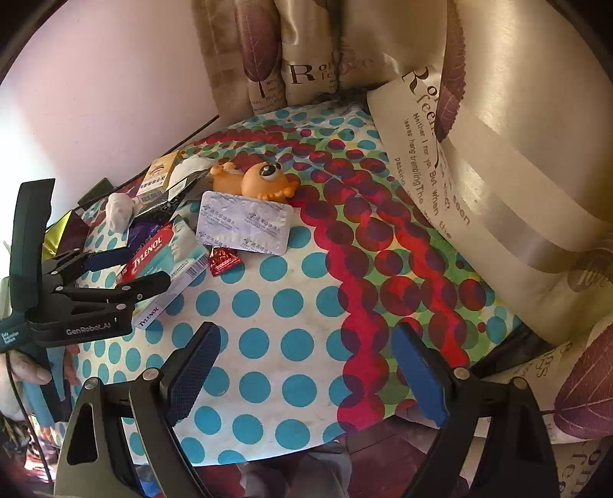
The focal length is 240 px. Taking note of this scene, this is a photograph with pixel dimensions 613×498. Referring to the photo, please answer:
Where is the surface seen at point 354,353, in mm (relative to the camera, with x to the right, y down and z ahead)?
(34, 65, 154)

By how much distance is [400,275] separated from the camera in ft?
0.58

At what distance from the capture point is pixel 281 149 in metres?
0.28

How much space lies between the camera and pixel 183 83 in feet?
0.85

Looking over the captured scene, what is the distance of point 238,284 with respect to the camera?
194 millimetres

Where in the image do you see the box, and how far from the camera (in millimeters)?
(165, 261), 192 millimeters

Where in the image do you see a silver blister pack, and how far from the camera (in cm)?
[243, 224], 18.9 cm

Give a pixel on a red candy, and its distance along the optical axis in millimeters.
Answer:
(222, 262), 196 millimeters

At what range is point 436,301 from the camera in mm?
163

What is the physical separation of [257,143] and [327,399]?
31.6 centimetres

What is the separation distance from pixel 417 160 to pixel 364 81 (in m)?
0.21

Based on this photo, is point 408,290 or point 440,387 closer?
point 440,387

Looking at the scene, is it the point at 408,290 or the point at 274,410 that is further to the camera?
the point at 408,290

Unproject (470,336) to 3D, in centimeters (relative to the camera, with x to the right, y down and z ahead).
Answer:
(12.7, 5.9, 14.3)

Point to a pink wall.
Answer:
[115,96]

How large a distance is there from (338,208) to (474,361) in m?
0.18

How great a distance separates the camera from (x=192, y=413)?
0.14 meters

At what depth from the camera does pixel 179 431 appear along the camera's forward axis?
13.2cm

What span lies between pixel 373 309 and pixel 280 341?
7.3 centimetres

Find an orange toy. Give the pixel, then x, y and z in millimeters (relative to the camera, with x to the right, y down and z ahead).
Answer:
[253, 182], at (-46, -69, 196)

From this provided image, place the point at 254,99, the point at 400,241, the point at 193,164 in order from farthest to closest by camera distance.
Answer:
the point at 254,99
the point at 193,164
the point at 400,241

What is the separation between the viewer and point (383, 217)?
208 millimetres
